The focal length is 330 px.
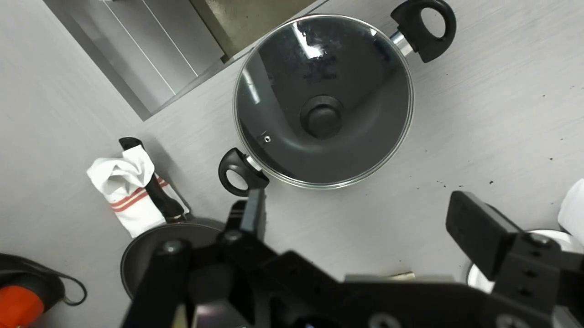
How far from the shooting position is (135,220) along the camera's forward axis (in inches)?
26.95

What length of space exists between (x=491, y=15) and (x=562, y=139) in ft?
0.853

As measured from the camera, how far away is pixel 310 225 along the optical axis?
68.4cm

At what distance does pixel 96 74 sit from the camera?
1.869 ft

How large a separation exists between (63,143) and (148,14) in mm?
462

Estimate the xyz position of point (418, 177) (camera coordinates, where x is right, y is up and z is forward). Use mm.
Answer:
(233, -23, 623)

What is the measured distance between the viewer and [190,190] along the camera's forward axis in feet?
2.178

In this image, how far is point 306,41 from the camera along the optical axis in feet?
1.404

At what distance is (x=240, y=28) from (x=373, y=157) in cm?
109.3

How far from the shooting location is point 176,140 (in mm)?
616

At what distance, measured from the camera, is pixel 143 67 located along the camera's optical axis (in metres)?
0.761

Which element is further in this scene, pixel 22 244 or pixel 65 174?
pixel 22 244

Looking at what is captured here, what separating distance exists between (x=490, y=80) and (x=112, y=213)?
755 millimetres

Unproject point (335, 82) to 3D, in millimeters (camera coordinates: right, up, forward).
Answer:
(57, 112, 450)

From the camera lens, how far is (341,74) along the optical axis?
1.461ft

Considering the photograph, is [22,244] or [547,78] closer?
[547,78]

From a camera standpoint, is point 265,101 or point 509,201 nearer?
point 265,101

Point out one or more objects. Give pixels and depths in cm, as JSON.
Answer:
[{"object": "pot", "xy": [426, 33], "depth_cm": 40.7}, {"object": "lid", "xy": [283, 96], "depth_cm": 47.1}]
